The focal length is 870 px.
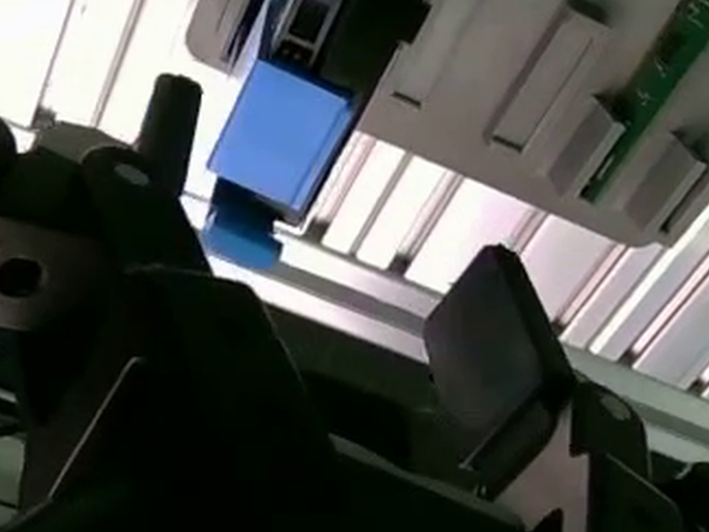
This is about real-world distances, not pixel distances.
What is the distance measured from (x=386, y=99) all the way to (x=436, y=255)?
83 mm

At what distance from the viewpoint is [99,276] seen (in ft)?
0.326

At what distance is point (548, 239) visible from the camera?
14.66 inches

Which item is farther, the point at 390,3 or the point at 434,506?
the point at 390,3

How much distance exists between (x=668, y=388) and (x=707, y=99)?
14.7 centimetres

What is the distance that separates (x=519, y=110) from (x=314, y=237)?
0.100m

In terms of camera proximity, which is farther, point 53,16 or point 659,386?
point 659,386

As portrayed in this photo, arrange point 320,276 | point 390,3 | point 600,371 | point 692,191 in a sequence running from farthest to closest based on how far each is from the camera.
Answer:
point 600,371
point 320,276
point 692,191
point 390,3

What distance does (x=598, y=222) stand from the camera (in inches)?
14.25

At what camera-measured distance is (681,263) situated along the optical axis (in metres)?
0.381

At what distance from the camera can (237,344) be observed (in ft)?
0.281

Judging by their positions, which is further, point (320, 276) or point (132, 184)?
point (320, 276)

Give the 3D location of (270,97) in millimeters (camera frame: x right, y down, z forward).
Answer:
(-17, -33, 168)

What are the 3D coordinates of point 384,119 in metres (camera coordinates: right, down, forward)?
(0.011, -0.055, 0.330)

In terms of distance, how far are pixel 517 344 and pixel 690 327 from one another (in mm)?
297

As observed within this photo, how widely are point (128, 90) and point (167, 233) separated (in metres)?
0.242

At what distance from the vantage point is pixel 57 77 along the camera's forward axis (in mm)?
324

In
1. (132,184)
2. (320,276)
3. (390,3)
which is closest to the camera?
(132,184)

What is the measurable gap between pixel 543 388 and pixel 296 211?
0.247 feet

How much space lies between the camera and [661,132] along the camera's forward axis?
340mm

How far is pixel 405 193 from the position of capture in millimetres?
358

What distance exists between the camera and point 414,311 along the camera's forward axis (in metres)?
0.390

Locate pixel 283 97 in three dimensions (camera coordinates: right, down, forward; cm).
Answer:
(-1.4, -3.3, 16.8)
